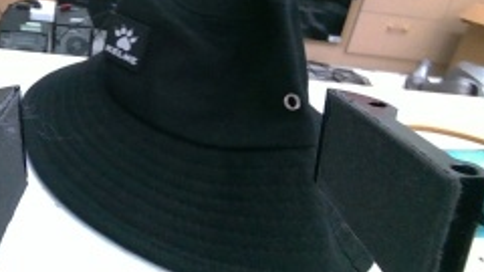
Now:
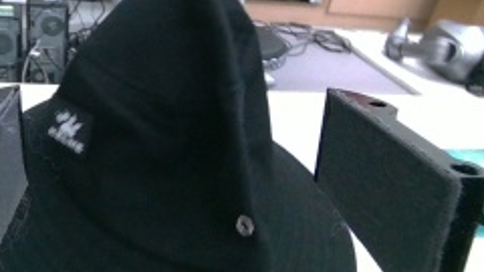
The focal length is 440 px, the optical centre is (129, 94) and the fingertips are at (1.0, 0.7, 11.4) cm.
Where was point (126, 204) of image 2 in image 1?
[176, 106]
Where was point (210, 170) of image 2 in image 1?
[258, 64]
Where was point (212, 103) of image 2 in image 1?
[260, 19]
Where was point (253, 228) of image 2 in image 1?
[299, 105]
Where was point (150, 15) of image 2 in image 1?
out of view
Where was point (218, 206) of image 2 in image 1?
[266, 96]
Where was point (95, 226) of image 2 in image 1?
[146, 127]
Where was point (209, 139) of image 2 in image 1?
[257, 40]
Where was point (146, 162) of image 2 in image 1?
[196, 68]
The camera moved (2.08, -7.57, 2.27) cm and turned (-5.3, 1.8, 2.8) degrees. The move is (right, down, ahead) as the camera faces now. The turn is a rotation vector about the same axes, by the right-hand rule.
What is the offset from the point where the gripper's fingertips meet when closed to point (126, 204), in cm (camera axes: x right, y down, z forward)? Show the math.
Same point in image 1: (176, 106)
Lens distortion: small
Corrected for the turn = (176, 106) rotated by (5.3, -1.8, -2.8) degrees = (162, 63)
Parallax in y = 63 − 204 = -141 px
Pixels from centre = 63 − 94 = -31 px
Depth = (focal length × move down − pixels from centre × move ahead) / parallax = (440 × (-7.57) − (-31) × 2.27) / (-141) = (-3330.8 − (-70.37)) / (-141) = -3260.43 / (-141) = 23.1 cm
Right of the camera = (x − centre x) × depth / focal length = (126 − 129) × 23.1 / 440 = -0.2 cm
Down from the camera = (y − centre y) × depth / focal length = (204 − 94) × 23.1 / 440 = 5.8 cm
From the fingertips = (right, down, depth) − fingertips = (-0.2, 5.8, 23.1) − (1.0, 0.7, 11.4) = (-1.2, 5.1, 11.7) cm
Is that point where the fingertips would close? no
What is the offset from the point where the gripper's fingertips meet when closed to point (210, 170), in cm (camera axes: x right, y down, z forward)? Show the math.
Same point in image 1: (258, 64)
Lens distortion: small
Corrected for the turn = (258, 64) rotated by (5.3, -1.8, -2.8) degrees = (242, 17)
Parallax in y = 17 − 170 = -153 px
Pixels from centre = 17 − 94 = -77 px
Depth = (focal length × move down − pixels from centre × move ahead) / parallax = (440 × (-7.57) − (-77) × 2.27) / (-153) = (-3330.8 − (-174.79)) / (-153) = -3156.01 / (-153) = 20.6 cm
Right of the camera = (x − centre x) × depth / focal length = (210 − 129) × 20.6 / 440 = 3.8 cm
Down from the camera = (y − centre y) × depth / focal length = (170 − 94) × 20.6 / 440 = 3.6 cm
From the fingertips = (right, down, depth) − fingertips = (3.8, 3.6, 20.6) − (1.0, 0.7, 11.4) = (2.8, 2.9, 9.2) cm
Is that point where the fingertips would close? no
